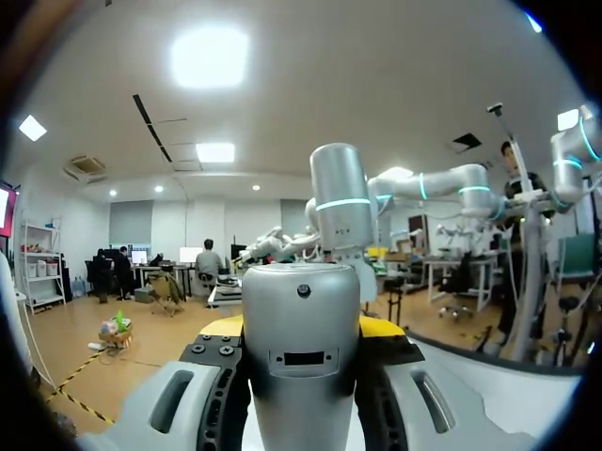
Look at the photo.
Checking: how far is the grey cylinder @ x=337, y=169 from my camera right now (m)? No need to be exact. 0.32 m
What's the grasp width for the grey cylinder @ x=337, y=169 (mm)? 88 mm
